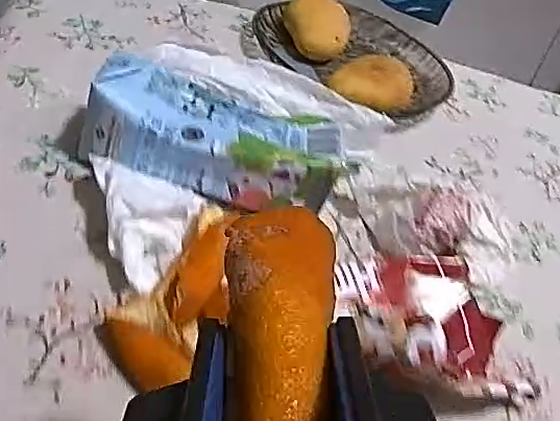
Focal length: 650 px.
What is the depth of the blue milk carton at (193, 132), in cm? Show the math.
Physical span ≈ 11.8 cm
Opposite edges: (88, 100), (334, 177)
Apparent span = √((334 − 88)² + (177 − 100)²) = 258 px
Depth = focal length × physical span / apparent span = 650 × 11.8 / 258 = 29.7 cm
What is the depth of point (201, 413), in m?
0.087
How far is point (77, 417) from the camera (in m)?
0.204
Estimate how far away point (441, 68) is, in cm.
47.4
